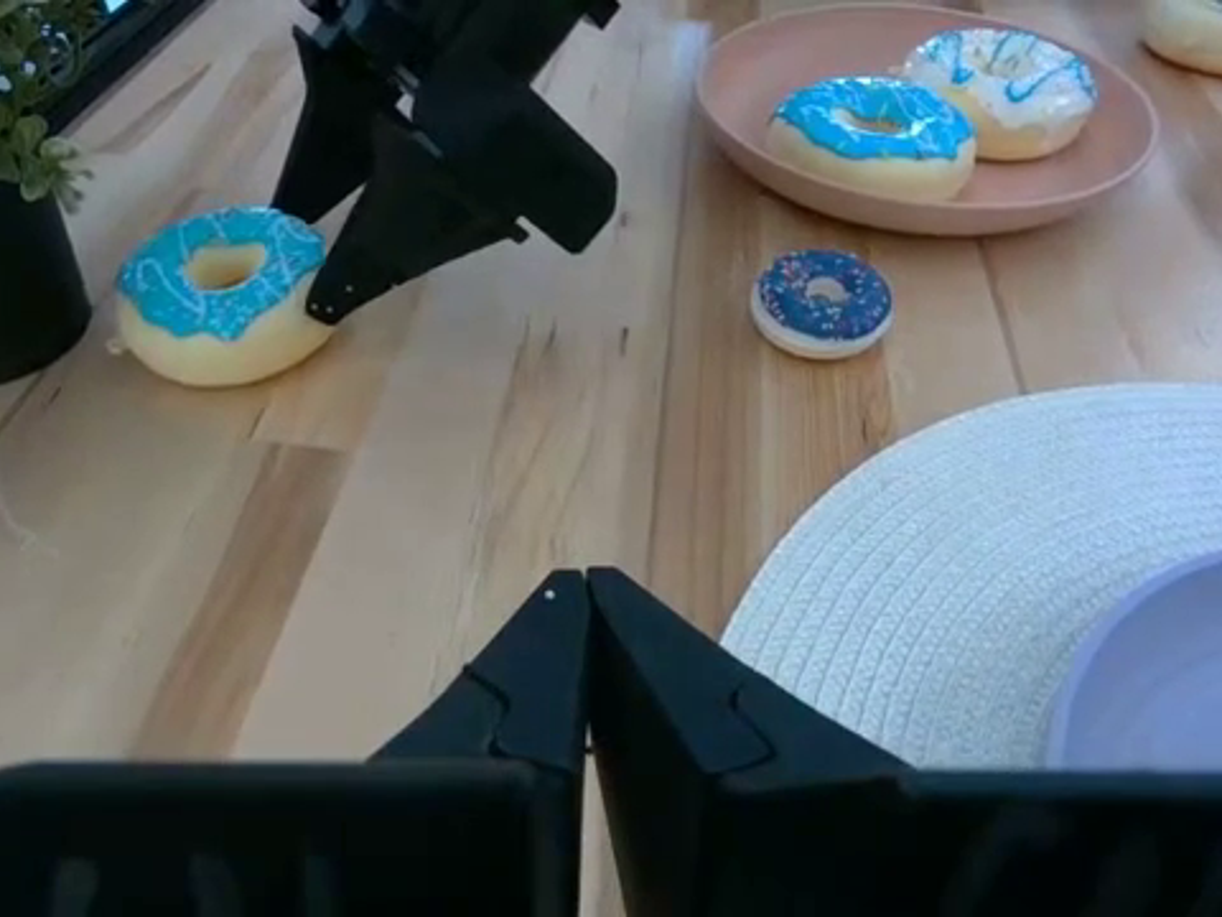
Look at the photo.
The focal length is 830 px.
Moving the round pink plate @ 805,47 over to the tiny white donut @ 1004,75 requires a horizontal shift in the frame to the right.
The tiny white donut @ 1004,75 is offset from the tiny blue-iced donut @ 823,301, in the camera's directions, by 10.2 centimetres to the right, 11.1 centimetres up and 6.2 centimetres forward.
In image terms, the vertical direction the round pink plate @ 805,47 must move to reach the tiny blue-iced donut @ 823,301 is down.
